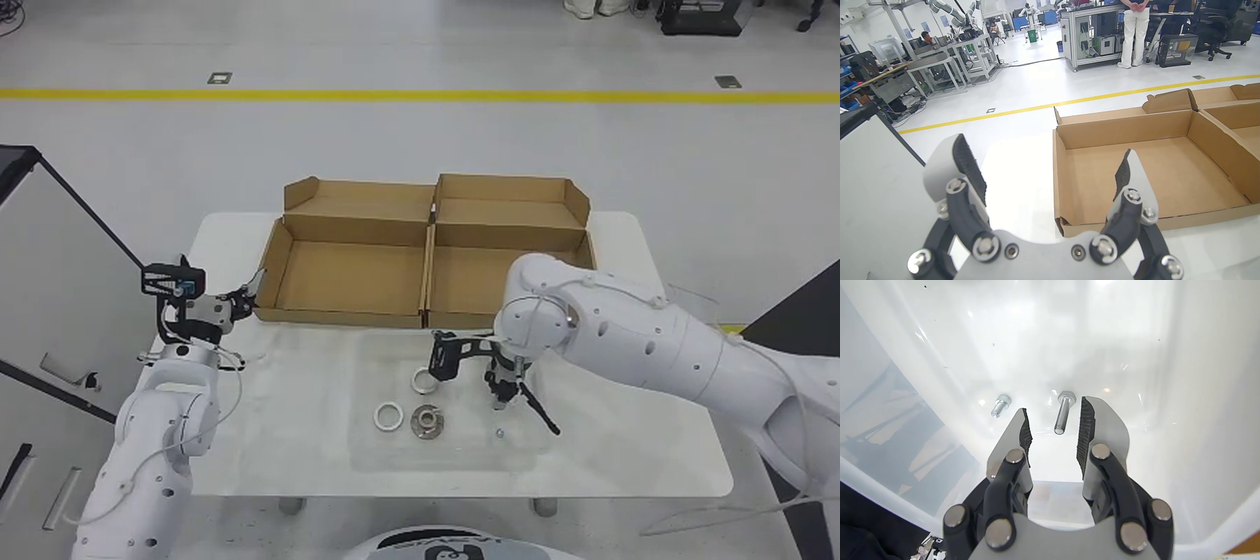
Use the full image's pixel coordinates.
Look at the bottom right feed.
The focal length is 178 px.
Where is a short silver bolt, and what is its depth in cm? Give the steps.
Location: (1000, 405)
Opposite edges: (994, 417), (1007, 395)
Span in pixels = √((1007 − 994)² + (417 − 395)²) = 26 px
Actual span ≈ 2.3 cm
Distance from the camera = focal length × actual span ÷ span in pixels = 178 × 2.3 ÷ 26 = 15.7 cm
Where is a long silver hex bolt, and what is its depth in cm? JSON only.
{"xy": [1062, 413], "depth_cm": 13.9}
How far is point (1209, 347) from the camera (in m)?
0.110
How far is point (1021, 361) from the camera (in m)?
0.136
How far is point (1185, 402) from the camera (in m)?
0.141
